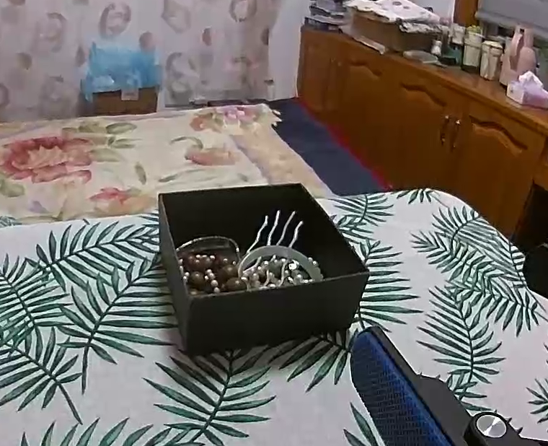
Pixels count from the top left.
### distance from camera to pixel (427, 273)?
From where the picture was taken, pixel (427, 273) is about 15.8 inches away.

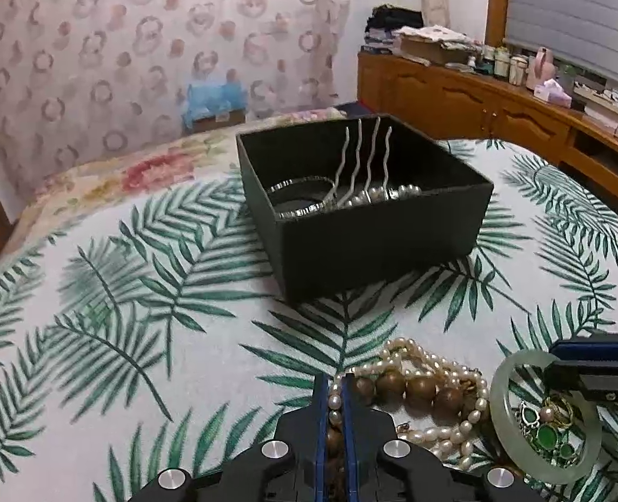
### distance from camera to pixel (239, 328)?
From where the picture was taken, pixel (239, 328) is about 6.6 inches away.

